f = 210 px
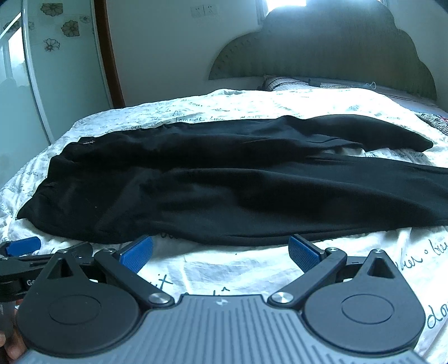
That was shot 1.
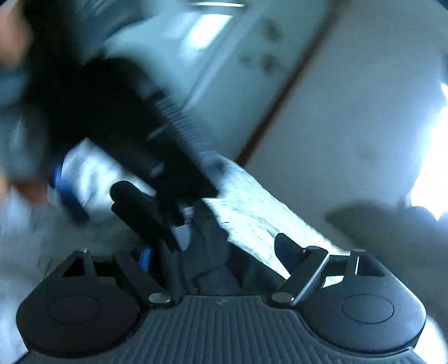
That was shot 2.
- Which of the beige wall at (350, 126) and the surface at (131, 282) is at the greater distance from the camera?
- The beige wall at (350, 126) is further away.
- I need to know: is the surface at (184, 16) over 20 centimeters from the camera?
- yes
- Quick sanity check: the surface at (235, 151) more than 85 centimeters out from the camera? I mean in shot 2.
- yes
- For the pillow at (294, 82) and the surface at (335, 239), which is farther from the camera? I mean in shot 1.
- Farther: the pillow at (294, 82)
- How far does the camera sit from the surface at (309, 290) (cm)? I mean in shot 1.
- It's 5.8 centimeters away.
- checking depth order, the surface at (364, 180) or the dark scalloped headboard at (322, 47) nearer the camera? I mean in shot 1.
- The nearer one is the surface at (364, 180).
